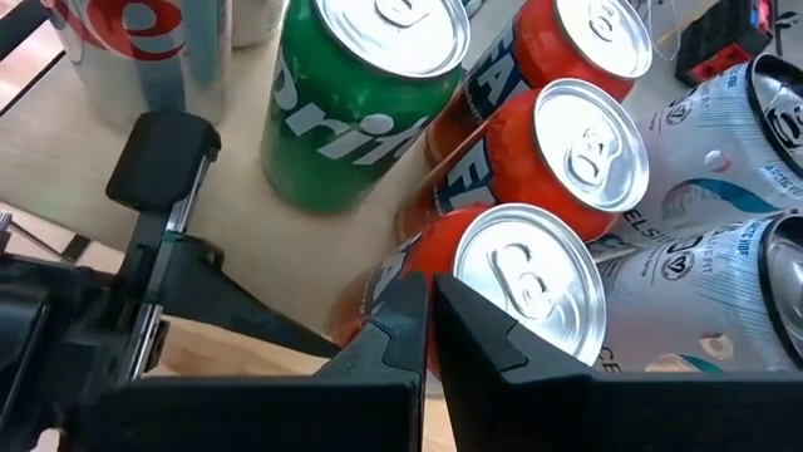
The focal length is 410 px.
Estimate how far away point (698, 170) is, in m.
0.146
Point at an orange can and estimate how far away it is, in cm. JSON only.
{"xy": [570, 38], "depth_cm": 16.5}
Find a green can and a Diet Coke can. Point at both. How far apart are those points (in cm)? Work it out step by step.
Green can: pixel (372, 52), depth ~ 12.2 cm
Diet Coke can: pixel (146, 45), depth ~ 14.1 cm
Offset across the image ~ 8.1 cm
Depth offset = 14.1 - 12.2 = 1.9 cm
Distance = sqrt(offset across the image**2 + depth offset**2) = sqrt(8.1**2 + 1.9**2) = 8.3 cm
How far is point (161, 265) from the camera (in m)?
0.152
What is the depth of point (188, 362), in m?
0.306
